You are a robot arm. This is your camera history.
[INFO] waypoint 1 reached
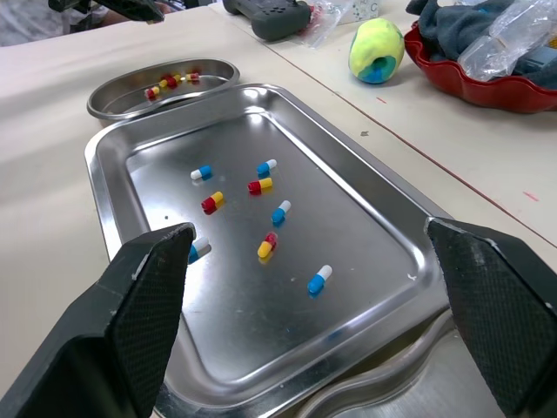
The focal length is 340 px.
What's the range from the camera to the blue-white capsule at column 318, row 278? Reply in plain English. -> Somewhere near 22.1 cm.
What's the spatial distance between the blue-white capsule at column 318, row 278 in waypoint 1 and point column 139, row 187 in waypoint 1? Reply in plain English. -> Close to 18.2 cm.
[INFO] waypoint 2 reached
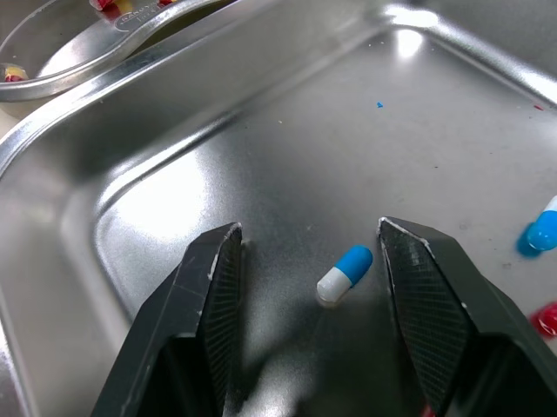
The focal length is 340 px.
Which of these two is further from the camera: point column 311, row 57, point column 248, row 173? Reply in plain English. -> Point column 311, row 57 is farther.
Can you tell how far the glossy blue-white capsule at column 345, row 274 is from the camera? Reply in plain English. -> Roughly 9.9 cm from the viewpoint.
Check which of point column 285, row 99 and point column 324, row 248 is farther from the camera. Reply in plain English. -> Looks like point column 285, row 99.
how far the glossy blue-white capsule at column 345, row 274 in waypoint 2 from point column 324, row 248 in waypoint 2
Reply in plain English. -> It comes to 1.1 cm.
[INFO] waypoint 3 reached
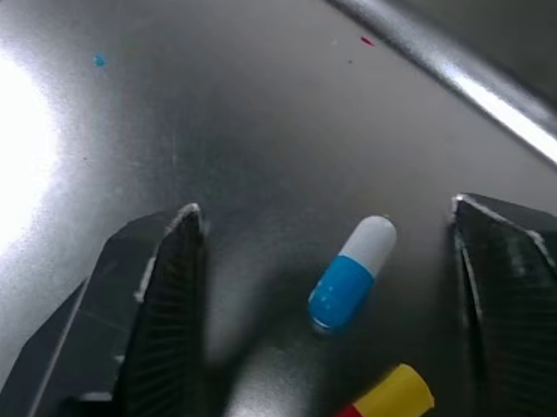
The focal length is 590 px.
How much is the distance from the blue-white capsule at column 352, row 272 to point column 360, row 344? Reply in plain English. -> Straight line: 1.2 cm.
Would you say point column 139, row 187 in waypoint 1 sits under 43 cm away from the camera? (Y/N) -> Y
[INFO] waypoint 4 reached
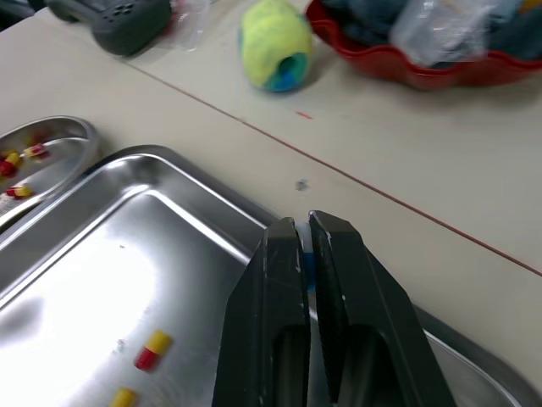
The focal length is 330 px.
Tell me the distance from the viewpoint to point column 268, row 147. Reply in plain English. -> About 26.0 cm from the camera.
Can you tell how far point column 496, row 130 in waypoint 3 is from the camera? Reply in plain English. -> Maybe 11.0 cm.
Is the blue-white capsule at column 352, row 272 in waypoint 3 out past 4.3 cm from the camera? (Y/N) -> Y
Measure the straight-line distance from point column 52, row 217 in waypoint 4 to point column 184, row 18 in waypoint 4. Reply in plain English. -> Roughly 27.5 cm in a straight line.
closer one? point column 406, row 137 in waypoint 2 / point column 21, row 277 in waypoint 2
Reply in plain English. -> Point column 21, row 277 in waypoint 2 is closest.
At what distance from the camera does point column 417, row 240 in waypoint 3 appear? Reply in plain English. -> 10.4 cm from the camera.
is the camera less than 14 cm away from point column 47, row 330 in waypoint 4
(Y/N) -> N
